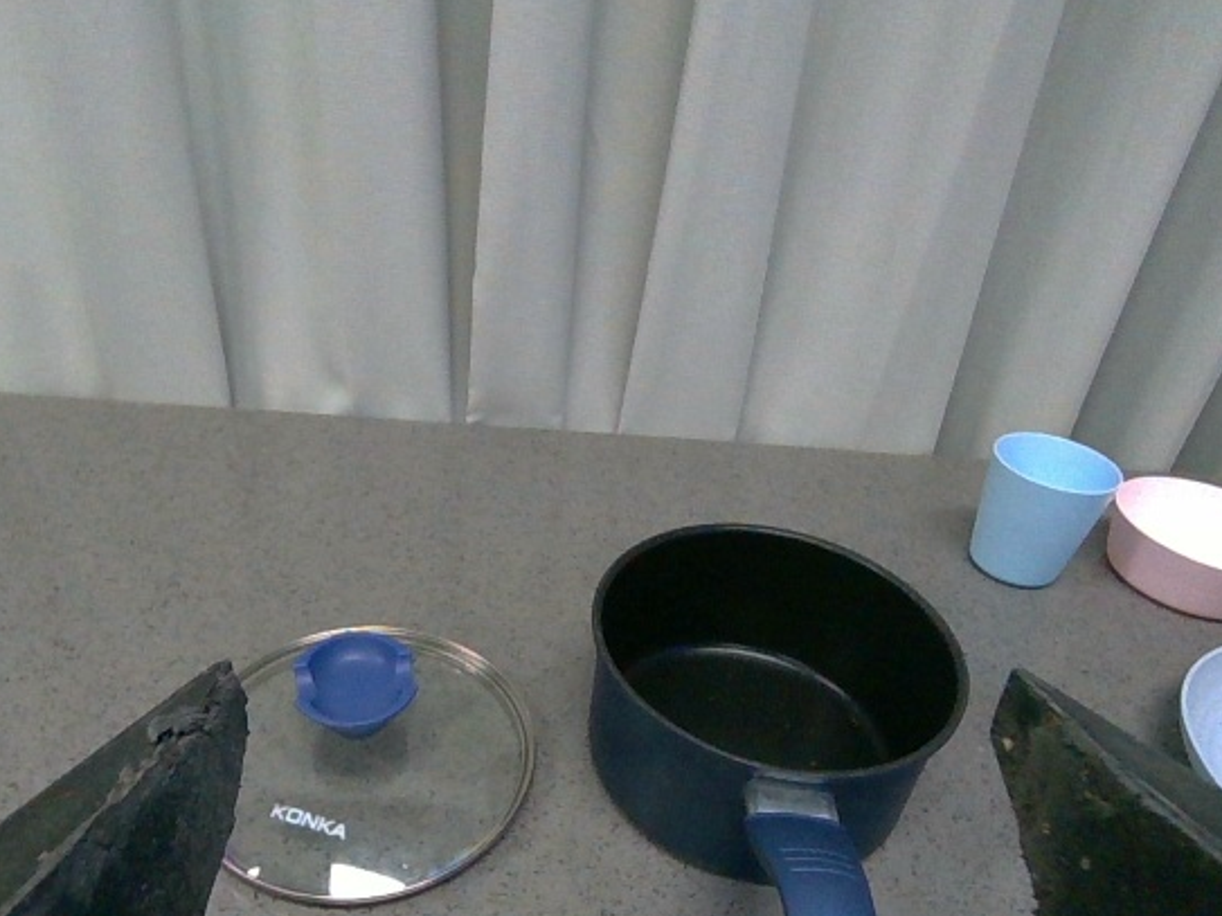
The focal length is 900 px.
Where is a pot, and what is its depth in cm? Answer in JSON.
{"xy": [779, 692], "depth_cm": 48.9}
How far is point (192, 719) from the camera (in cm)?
8.6
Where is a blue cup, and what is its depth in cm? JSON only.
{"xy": [1049, 489], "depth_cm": 54.5}
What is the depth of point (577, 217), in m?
0.641
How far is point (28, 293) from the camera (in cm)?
69.1
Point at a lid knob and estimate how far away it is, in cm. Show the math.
Location: (354, 676)
Edge pixels: (298, 692), (414, 677)
Apparent span = √((414 - 298)² + (692 - 677)²) = 117 px
Physical span ≈ 5.2 cm
Depth = focal length · physical span / apparent span = 900 · 5.2 / 117 = 40.0 cm
